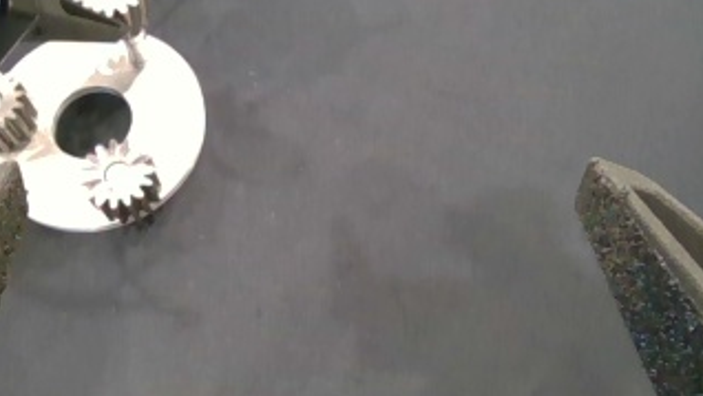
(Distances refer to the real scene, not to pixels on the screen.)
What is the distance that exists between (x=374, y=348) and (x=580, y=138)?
17.3cm

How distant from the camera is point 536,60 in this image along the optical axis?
46.0cm

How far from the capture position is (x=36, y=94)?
42.4 cm

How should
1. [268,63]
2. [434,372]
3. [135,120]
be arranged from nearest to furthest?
[434,372]
[135,120]
[268,63]

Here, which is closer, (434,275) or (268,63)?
(434,275)

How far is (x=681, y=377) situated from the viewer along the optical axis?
4.06 inches

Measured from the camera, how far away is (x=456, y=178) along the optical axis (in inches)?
16.81

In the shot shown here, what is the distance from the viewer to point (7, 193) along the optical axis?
108 millimetres

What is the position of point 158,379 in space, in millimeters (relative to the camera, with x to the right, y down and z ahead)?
(-104, 97, 372)

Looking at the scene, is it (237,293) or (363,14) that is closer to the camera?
(237,293)

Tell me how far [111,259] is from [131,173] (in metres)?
0.05

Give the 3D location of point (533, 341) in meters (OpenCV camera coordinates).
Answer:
(0.093, 0.076, 0.394)

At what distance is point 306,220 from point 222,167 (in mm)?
60

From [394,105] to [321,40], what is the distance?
0.209 feet

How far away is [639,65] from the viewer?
0.46 m

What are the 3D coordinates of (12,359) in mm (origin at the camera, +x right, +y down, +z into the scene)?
(-187, 89, 370)

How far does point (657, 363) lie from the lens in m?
0.11

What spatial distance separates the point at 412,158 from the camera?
43.0cm

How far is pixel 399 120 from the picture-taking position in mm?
439

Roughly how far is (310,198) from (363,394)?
114 millimetres

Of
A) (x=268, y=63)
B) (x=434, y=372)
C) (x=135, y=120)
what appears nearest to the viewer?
(x=434, y=372)

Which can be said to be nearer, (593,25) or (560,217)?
(560,217)

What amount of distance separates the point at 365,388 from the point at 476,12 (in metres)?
0.25
